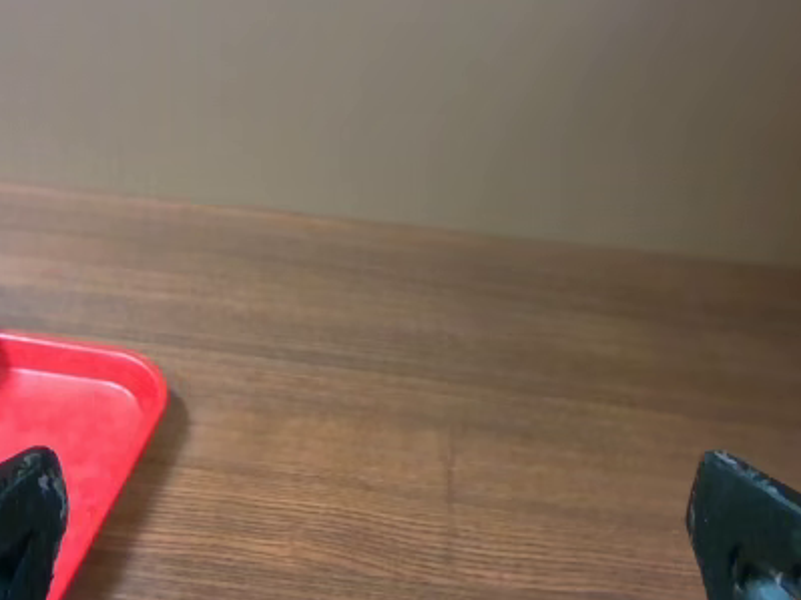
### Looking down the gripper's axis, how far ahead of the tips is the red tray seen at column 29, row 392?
8.6 in

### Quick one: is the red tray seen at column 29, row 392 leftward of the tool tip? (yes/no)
yes

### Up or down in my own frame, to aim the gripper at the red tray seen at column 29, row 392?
down

